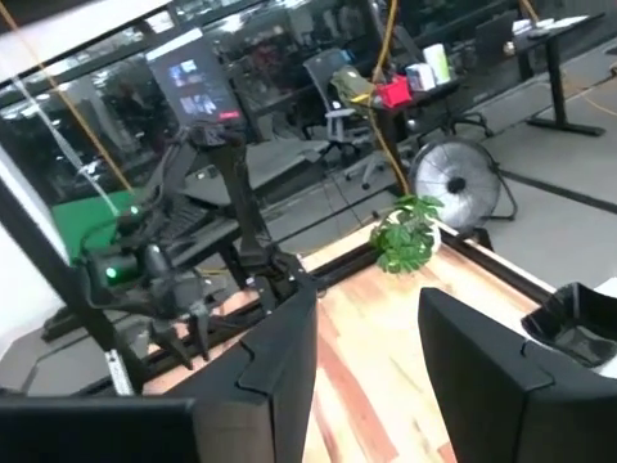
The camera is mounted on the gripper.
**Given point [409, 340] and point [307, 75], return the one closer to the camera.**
The nearer one is point [409, 340].

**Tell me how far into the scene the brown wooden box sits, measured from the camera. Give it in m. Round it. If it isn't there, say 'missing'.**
missing

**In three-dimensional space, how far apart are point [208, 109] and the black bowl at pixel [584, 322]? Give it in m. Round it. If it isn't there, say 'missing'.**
About 1.4 m.

